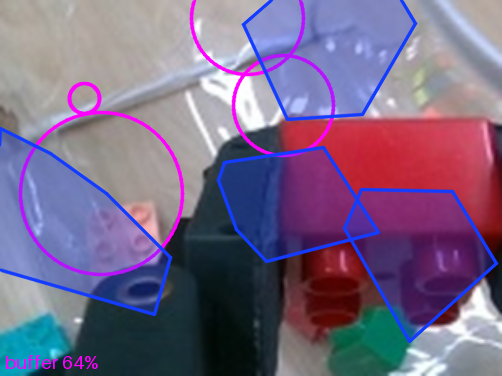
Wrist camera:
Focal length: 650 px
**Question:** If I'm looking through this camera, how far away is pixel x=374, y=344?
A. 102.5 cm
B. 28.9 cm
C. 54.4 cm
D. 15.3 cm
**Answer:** B

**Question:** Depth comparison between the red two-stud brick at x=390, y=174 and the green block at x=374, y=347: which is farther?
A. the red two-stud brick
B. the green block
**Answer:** B

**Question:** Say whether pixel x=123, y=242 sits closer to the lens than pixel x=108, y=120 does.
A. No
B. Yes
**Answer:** B

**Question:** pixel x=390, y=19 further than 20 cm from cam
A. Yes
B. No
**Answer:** A

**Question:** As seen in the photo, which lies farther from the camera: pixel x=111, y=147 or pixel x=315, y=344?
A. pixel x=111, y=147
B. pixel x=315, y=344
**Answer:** A

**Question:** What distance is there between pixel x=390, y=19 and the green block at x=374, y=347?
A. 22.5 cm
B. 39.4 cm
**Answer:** A

